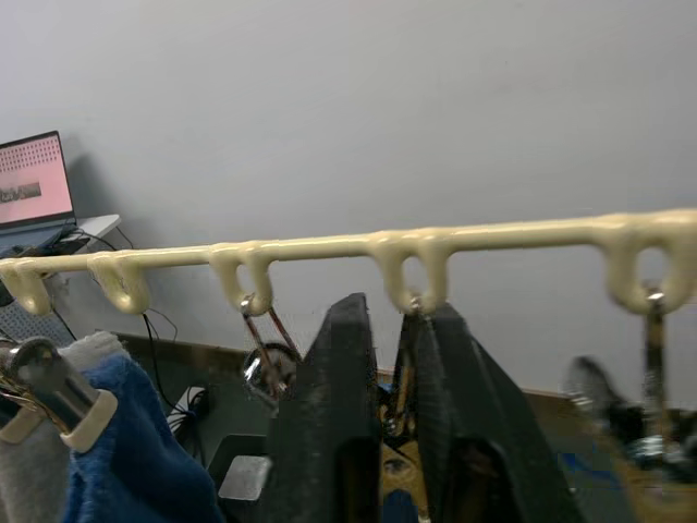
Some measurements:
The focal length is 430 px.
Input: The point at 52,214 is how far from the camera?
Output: The depth is 1.021 m.
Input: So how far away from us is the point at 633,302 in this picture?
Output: Close to 0.082 m.
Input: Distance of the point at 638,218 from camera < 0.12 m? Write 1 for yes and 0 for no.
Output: 1
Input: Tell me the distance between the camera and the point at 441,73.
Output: About 0.704 m.
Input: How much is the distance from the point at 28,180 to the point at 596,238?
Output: Close to 1.273 m.
